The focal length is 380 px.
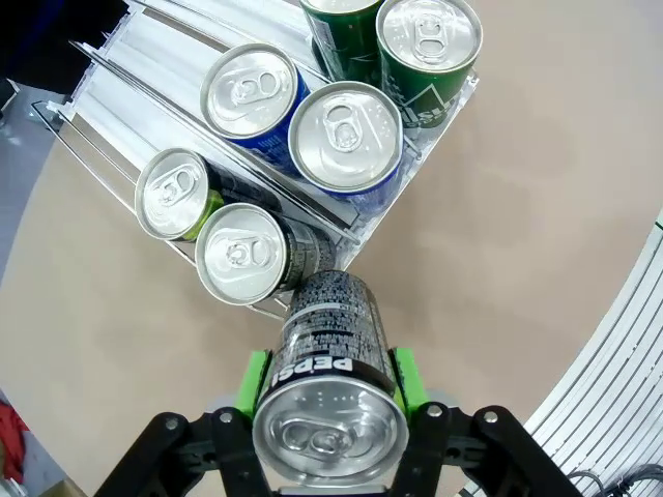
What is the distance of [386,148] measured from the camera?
0.525 ft

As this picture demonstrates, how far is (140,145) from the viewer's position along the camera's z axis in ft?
1.069

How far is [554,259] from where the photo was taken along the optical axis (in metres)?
0.280

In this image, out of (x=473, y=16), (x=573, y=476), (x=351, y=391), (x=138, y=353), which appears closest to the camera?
(x=351, y=391)

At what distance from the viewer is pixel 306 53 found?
29.8 centimetres

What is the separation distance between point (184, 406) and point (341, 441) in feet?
0.959

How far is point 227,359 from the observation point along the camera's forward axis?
32.4cm

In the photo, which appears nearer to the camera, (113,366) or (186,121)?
(186,121)

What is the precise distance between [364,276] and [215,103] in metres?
0.184

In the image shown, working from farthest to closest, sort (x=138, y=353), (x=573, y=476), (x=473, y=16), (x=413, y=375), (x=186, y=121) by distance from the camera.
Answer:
(x=573, y=476) → (x=138, y=353) → (x=186, y=121) → (x=473, y=16) → (x=413, y=375)

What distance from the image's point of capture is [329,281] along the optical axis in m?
0.182

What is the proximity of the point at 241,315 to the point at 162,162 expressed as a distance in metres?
0.167

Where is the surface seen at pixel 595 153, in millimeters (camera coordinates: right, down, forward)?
(236, -88, 270)

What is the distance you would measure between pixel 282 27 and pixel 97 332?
14.47 inches

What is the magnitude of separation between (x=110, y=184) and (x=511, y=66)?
16.02 inches

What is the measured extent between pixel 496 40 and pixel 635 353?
1.462ft

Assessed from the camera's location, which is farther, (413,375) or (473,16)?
(473,16)

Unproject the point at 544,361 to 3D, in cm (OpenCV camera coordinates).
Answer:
(18.7, 9.8, 28.3)

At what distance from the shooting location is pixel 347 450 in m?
0.105

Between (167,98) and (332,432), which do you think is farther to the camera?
(167,98)

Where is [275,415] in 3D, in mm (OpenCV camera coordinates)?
(-17, 49, 103)

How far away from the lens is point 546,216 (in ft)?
0.917

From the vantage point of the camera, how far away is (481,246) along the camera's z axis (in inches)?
11.38
